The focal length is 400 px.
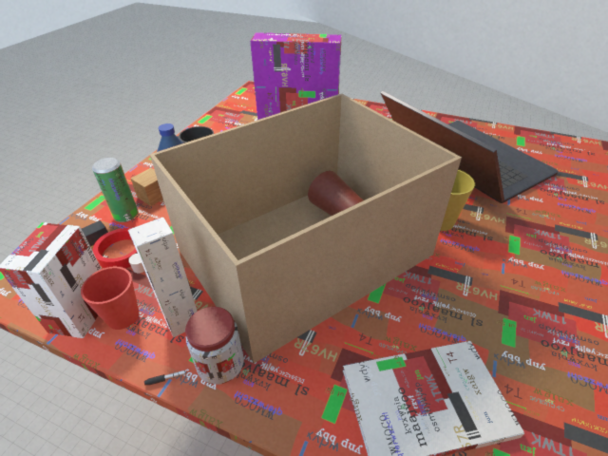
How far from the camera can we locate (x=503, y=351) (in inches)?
24.58

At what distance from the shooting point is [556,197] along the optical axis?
911 millimetres

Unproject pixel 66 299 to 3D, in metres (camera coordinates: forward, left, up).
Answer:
(0.599, 0.356, -0.107)

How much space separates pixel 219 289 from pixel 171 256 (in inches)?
3.67

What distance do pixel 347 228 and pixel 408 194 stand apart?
11.7 cm

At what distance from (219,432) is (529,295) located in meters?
0.559

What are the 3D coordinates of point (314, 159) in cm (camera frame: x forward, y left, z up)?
(86.9, -2.4, 14.9)

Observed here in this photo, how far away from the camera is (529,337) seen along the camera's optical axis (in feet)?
2.105

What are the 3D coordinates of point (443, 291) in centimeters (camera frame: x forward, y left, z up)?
(71.4, -24.8, -11.3)

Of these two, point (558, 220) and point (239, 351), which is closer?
point (239, 351)

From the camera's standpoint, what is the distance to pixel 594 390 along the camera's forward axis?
0.576 metres

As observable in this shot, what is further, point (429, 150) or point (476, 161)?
point (476, 161)

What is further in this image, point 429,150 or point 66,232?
point 429,150

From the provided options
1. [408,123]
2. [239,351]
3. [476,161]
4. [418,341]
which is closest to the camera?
[239,351]

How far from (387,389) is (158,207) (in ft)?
2.030

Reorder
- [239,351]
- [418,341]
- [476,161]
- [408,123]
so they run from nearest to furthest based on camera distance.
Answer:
1. [239,351]
2. [418,341]
3. [476,161]
4. [408,123]

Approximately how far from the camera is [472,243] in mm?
802

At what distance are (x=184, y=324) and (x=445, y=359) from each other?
0.407 metres

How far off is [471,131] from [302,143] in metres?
0.561

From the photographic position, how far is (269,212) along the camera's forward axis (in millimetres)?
877

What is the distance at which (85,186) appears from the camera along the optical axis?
2.403m

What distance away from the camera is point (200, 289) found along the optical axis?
72.3 centimetres

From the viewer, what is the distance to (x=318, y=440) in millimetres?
530
